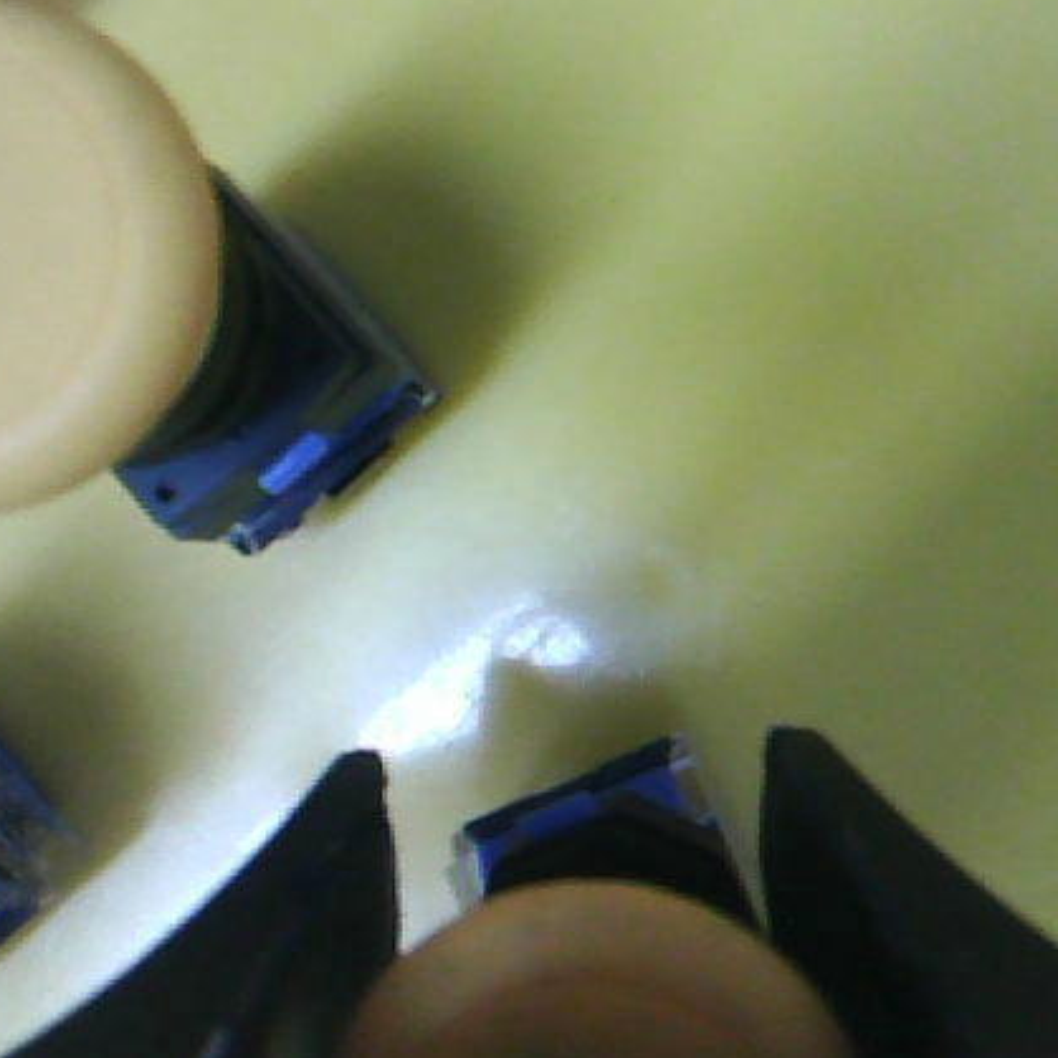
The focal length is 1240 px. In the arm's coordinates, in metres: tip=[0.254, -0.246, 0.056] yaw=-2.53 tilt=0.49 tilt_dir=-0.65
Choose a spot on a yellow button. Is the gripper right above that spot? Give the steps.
Yellow button: at (603, 998)
Going straight down, the gripper lands at: (590, 836)
Offset right in the picture ≈ 0.007 m
Offset up in the picture ≈ -0.004 m
Picture right, in the arm's axes = (cos(yaw), sin(yaw)) = (cos(-2.53), sin(-2.53)) = (-0.819, -0.574)
Picture up, in the arm's axes = (-sin(yaw), cos(yaw)) = (0.574, -0.819)
Move = offset right × picture right + offset up × picture up = 0.007 × (-0.819, -0.574) + (-0.004) × (0.574, -0.819) = (-0.008, -0.001) m
Goal = tip + move = (0.254, -0.246) + (-0.008, -0.001) = (0.246, -0.247) m
Length of the move = √((-0.008)² + (-0.001)²) = 0.008 m
Lined up (within 0.02 m)? 0.008 < 0.02, so yes
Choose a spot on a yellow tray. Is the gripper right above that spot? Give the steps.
Yellow tray: at (907, 350)
Going straight down, the gripper lands at: (590, 836)
Offset right in the picture ≈ 0.038 m
Offset up in the picture ≈ 0.055 m
Picture right, in the arm's axes = (cos(yaw), sin(yaw)) = (cos(-2.53), sin(-2.53)) = (-0.819, -0.574)
Picture up, in the arm's axes = (-sin(yaw), cos(yaw)) = (0.574, -0.819)
Move = offset right × picture right + offset up × picture up = 0.038 × (-0.819, -0.574) + 0.055 × (0.574, -0.819) = (0.000, -0.067) m
Goal = tip + move = (0.254, -0.246) + (0.000, -0.067) = (0.254, -0.313) m
Length of the move = √(0.000² + (-0.067)²) = 0.067 m
Lined up (within 0.02 m)? 0.067 ≥ 0.02, so no
